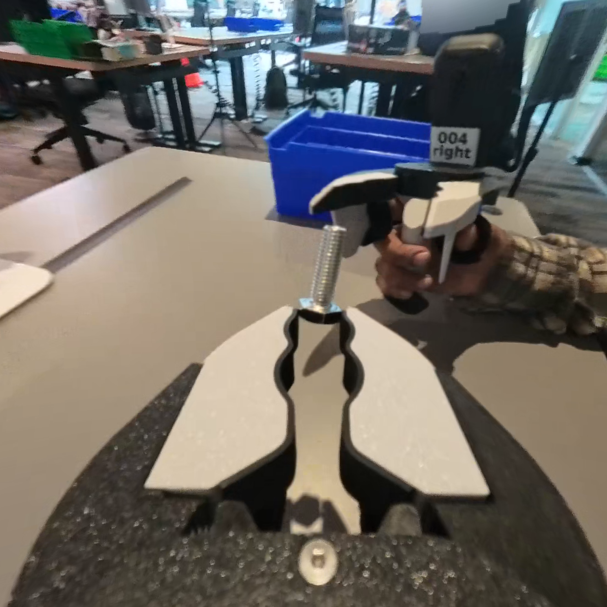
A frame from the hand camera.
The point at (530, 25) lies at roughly 420 centimeters from the camera.
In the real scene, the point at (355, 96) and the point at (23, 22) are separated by 325 centimeters, point to point.
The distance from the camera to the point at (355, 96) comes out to 417 centimeters.
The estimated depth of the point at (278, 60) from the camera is 513 centimeters.
